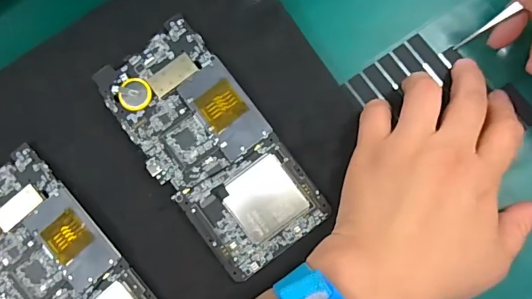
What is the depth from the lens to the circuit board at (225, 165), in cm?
25.8
